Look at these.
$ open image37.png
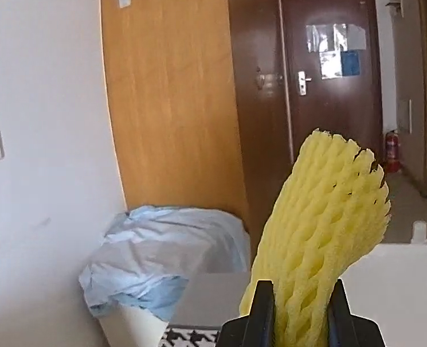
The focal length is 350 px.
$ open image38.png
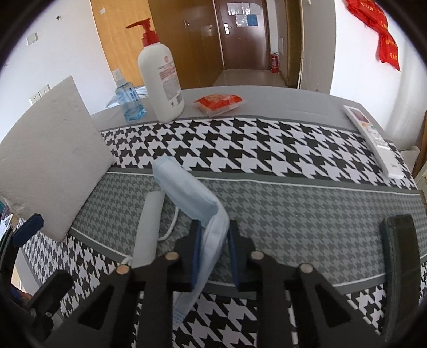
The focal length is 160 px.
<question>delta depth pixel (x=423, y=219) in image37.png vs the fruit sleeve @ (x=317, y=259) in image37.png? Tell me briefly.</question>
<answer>2.12 meters farther.</answer>
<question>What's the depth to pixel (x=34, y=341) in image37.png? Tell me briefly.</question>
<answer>Maybe 0.96 meters.</answer>
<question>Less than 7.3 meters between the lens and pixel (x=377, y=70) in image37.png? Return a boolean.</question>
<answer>true</answer>
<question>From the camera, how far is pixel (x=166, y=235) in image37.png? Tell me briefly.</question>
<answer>Somewhere near 1.39 meters.</answer>
